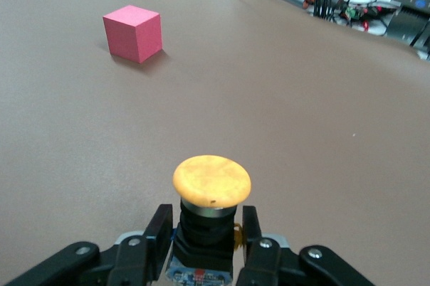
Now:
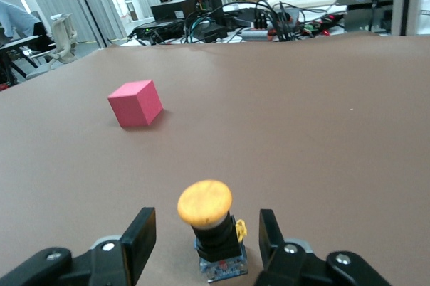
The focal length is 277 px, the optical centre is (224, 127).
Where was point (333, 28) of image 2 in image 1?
[375, 21]
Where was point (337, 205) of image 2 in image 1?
[295, 244]
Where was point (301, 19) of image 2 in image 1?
out of view
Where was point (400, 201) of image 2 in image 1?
[357, 265]
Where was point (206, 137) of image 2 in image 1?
[195, 105]
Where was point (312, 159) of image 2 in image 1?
[292, 178]
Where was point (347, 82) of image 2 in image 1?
[362, 100]
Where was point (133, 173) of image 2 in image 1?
[104, 118]
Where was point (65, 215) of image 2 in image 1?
[18, 141]
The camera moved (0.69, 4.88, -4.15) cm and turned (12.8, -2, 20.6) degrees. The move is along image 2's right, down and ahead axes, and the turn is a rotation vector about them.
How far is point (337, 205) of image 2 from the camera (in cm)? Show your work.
Match in image 1: (295, 244)
Lens distortion: small
Without the rotation = (295, 244) rotated by (-12.8, 2, -20.6) degrees = (368, 286)
Parallax in y = 286 - 205 = 81 px
Pixels from centre = 286 - 127 = 159 px
Depth = (focal length * move down - pixels from centre * move ahead) / parallax = (277 * 4.88 - 159 * (-4.15)) / 81 = (1351.76 - (-659.85)) / 81 = 2011.61 / 81 = 24.8 cm
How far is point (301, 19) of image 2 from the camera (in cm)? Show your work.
Match in image 1: out of view, so can't triangulate
Depth by eye ≈ 86.0 cm
